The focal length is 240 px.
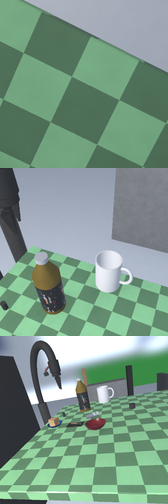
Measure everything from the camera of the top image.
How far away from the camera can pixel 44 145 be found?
11.39 inches

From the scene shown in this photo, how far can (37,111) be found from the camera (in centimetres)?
28.4

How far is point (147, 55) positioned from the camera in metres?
0.992

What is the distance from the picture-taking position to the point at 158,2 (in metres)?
0.942

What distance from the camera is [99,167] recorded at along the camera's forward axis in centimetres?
27.8
